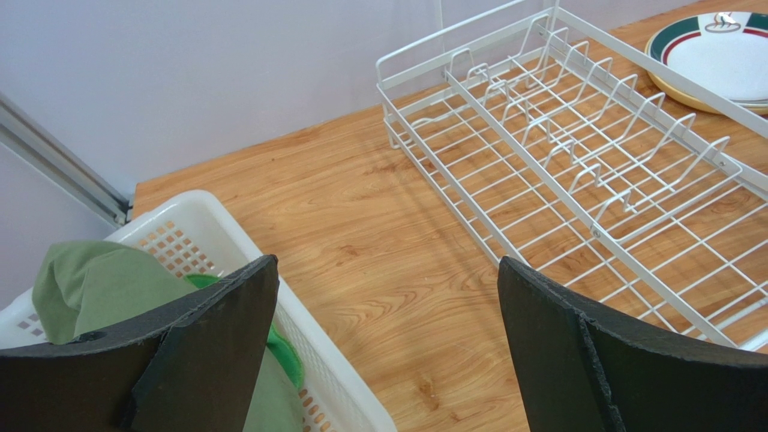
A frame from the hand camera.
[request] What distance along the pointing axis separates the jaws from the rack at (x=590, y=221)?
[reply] 158 mm.
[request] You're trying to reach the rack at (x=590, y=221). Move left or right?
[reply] Right.
